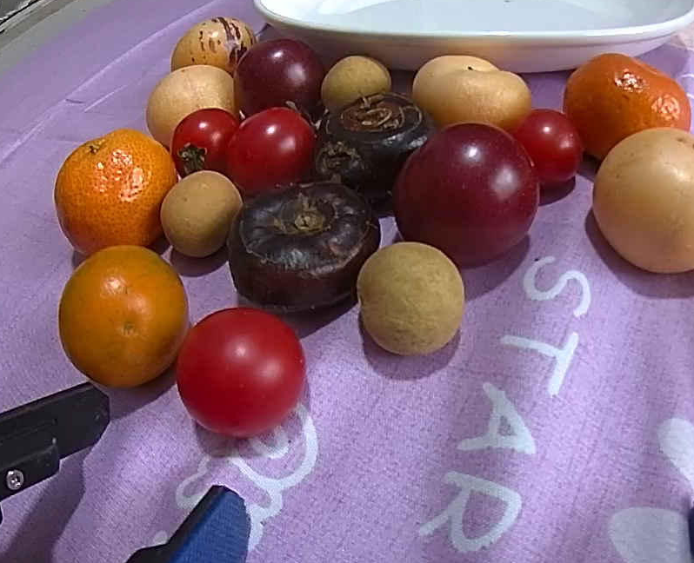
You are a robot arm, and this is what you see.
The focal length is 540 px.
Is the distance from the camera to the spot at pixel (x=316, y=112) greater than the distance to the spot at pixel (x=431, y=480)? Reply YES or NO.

YES.

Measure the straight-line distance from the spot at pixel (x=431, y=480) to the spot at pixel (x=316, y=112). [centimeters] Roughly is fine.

Around 17 cm.

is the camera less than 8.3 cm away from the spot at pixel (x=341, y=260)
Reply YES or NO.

NO.

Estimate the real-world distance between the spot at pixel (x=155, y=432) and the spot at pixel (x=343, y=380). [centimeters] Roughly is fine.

Around 6 cm.

